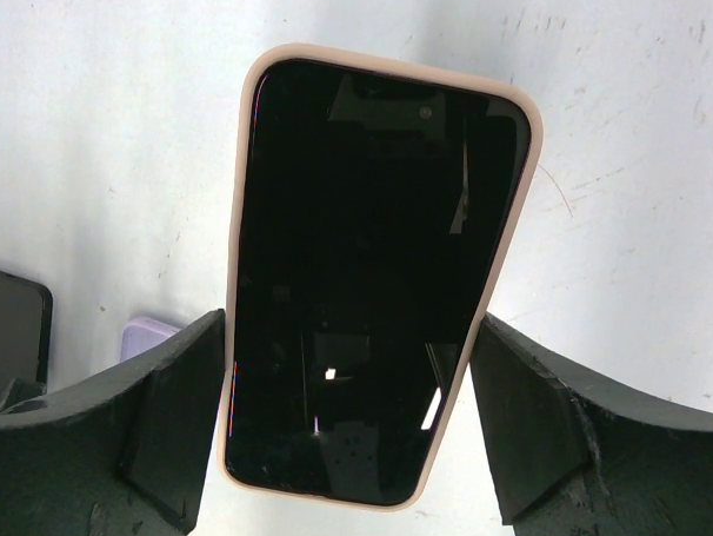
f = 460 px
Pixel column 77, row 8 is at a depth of 29.2 cm.
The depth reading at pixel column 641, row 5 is 22.6 cm.
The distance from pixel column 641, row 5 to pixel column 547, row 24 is 4.4 cm.
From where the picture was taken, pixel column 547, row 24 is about 23.6 cm away.
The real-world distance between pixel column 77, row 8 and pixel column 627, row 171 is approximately 34.7 cm.
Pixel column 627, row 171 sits 24.1 cm from the camera.
